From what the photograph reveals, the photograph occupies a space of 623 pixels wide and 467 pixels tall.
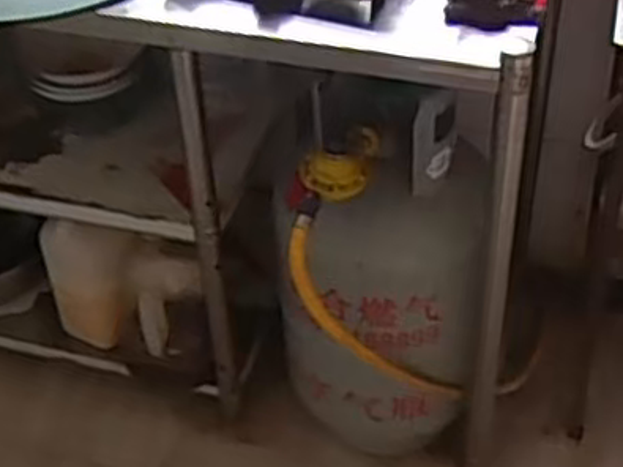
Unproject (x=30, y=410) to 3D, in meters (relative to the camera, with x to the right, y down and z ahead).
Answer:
(-0.476, 0.300, 1.709)

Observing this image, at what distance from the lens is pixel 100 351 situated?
1683mm

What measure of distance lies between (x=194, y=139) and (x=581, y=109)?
0.70 metres

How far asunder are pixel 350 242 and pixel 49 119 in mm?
547

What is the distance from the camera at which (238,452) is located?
5.418 feet

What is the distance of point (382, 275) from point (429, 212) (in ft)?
0.34

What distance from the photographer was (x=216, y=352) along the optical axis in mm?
1570

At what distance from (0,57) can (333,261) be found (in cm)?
61.3

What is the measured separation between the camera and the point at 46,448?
65.84 inches

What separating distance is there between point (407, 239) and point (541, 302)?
1.800ft

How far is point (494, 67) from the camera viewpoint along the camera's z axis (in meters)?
1.05

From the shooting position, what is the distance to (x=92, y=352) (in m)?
1.69

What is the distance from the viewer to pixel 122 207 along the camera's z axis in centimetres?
140.7

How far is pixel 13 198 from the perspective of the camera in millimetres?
1455

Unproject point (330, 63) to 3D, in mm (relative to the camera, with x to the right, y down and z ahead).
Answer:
(22, -193, 1133)

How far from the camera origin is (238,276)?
65.64 inches

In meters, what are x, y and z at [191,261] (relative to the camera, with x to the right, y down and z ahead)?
(-0.184, 0.042, 1.539)
